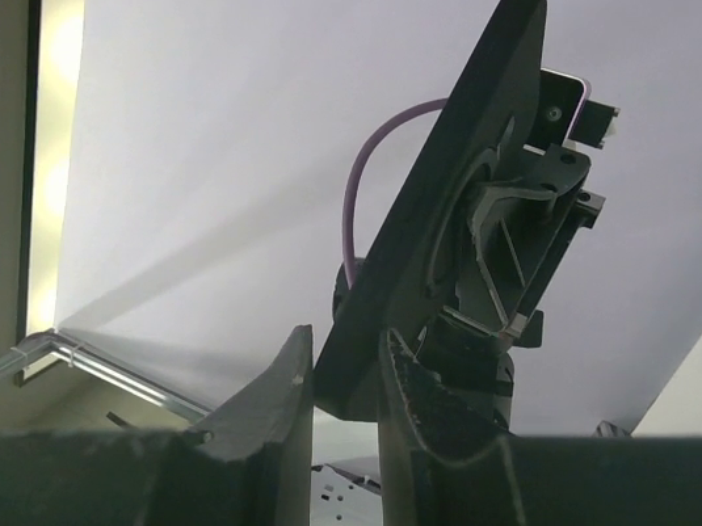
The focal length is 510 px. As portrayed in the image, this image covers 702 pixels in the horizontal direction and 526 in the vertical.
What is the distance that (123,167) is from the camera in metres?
0.799

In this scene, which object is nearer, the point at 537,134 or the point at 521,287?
the point at 521,287

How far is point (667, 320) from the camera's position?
65.6cm

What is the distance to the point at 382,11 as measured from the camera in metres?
0.625

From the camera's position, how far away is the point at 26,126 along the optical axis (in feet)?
6.730

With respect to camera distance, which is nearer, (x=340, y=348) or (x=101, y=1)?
(x=340, y=348)

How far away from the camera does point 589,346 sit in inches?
27.37

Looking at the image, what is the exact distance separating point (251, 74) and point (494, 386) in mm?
547

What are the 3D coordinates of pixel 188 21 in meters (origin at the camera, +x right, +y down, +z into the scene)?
(-0.218, -0.324, 0.692)

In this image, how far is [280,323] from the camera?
2.674 feet

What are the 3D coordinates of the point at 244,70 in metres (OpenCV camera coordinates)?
(-0.143, -0.259, 0.693)

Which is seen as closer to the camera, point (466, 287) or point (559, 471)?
point (559, 471)

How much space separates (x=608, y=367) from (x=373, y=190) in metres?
0.405

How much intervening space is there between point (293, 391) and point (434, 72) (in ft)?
1.994

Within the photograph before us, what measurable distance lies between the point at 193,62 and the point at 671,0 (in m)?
0.582

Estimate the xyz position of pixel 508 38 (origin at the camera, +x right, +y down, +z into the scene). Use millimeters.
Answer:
(48, -68, 156)

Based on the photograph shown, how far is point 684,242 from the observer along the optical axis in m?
0.620

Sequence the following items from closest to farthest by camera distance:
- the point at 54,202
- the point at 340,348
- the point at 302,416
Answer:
the point at 302,416 → the point at 340,348 → the point at 54,202

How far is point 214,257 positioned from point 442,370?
0.557 meters

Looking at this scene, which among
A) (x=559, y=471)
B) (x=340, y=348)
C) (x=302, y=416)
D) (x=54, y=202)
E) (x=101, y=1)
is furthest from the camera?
(x=54, y=202)

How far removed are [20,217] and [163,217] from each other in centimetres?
178.0

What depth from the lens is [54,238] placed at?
7.618ft

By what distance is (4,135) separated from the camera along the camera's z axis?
1861 millimetres
